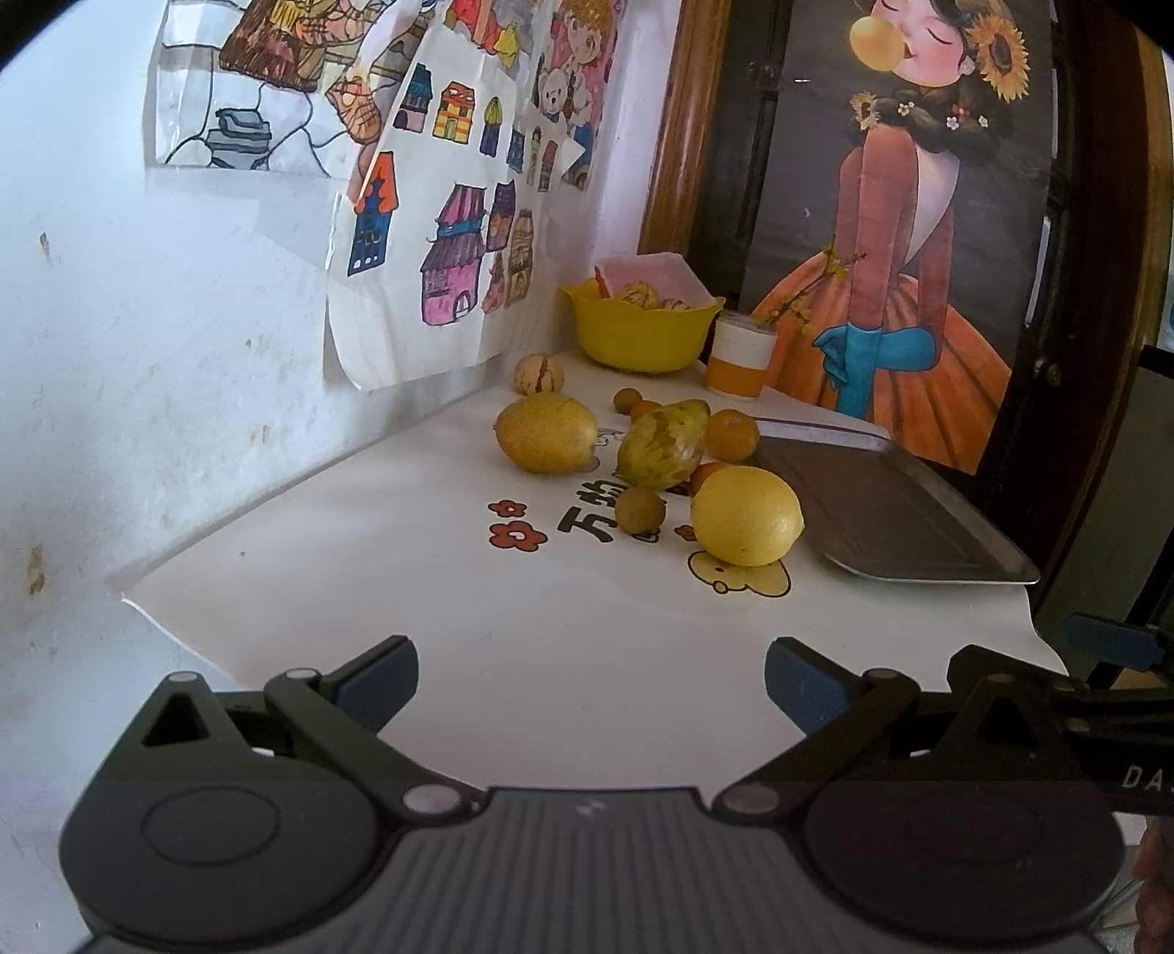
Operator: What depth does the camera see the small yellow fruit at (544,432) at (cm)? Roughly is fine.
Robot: about 34 cm
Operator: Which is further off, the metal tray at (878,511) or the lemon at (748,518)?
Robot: the metal tray
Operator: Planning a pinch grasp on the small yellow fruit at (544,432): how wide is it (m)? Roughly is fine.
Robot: about 0.07 m
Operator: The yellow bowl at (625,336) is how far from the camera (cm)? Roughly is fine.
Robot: about 63 cm
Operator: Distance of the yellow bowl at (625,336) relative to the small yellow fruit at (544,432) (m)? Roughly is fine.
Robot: about 0.34 m
